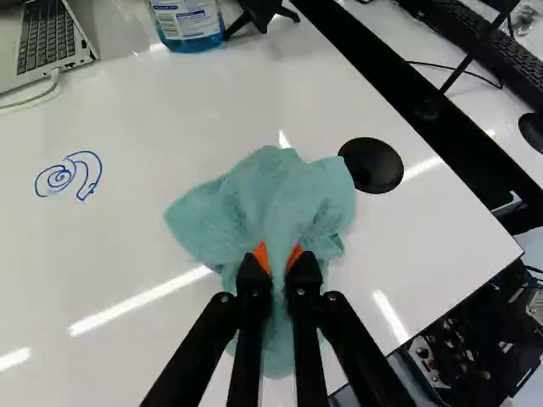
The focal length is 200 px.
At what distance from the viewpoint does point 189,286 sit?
21.3 cm

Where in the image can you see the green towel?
(271,191)

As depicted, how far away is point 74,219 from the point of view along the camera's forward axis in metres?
0.235

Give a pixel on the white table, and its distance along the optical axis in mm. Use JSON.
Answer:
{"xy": [127, 237], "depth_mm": 230}

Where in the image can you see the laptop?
(47, 42)

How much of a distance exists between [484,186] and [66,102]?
67.9 centimetres

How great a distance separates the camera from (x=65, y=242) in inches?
8.83

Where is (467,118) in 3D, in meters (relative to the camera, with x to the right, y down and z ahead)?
(0.286, -0.142, 0.303)

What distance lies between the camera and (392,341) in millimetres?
198

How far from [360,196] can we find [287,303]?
17.6 centimetres

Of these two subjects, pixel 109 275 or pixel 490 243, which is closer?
pixel 109 275

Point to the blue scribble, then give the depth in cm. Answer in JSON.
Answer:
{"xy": [58, 177], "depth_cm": 25.5}

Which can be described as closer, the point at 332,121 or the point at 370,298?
the point at 370,298

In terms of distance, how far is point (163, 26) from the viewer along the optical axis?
310 millimetres

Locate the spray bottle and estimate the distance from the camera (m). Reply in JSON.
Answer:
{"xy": [188, 21], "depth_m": 0.306}

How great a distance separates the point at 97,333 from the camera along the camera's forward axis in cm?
19.3

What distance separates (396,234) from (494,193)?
236 millimetres

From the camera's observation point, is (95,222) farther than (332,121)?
No

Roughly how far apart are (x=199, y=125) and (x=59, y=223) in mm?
209

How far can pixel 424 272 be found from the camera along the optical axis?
0.223 m

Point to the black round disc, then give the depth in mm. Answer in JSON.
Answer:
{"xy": [372, 167], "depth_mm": 271}

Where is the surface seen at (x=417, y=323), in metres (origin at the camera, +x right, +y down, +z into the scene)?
(0.140, 0.114, 0.204)

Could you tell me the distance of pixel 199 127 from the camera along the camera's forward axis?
29.1cm
